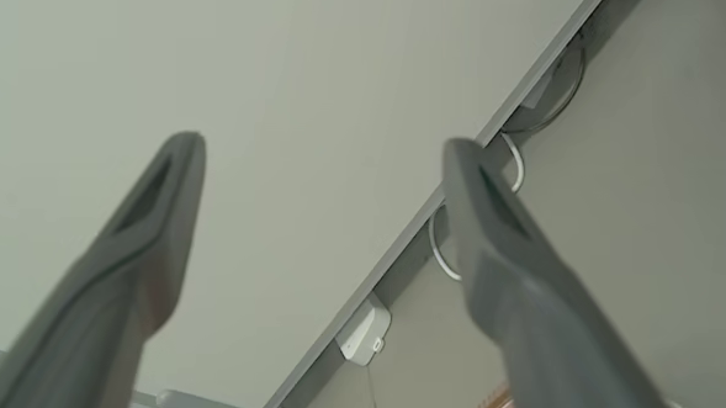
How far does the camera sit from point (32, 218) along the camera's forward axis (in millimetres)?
729

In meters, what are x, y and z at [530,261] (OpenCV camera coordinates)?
(0.022, 0.007, 0.082)

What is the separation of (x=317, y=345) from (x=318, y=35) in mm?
494

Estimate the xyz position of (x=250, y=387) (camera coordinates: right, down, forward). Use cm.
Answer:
(-17.8, 28.5, 97.6)

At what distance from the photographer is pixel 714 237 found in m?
0.56

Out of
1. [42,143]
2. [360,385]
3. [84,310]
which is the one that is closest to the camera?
[84,310]

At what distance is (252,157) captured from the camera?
0.74 meters

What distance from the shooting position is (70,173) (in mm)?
703

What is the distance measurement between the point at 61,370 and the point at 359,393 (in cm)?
91.7

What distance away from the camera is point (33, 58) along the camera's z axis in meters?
0.61

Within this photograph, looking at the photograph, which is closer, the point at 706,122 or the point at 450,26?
the point at 706,122

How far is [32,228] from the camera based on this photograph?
29.04 inches

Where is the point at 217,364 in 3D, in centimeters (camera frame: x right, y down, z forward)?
(-22.1, 24.0, 93.3)

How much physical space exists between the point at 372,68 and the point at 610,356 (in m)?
0.65

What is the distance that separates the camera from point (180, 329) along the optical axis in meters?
0.88

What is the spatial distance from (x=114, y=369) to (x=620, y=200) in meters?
0.67

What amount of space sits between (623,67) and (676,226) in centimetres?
22.4

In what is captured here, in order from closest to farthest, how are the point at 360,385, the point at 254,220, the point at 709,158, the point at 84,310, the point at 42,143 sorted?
the point at 84,310, the point at 709,158, the point at 42,143, the point at 254,220, the point at 360,385

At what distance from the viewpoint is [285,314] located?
899 mm

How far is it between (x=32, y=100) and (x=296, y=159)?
31.1 centimetres

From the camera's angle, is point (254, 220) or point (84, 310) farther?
point (254, 220)

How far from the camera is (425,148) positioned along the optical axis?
2.542 feet
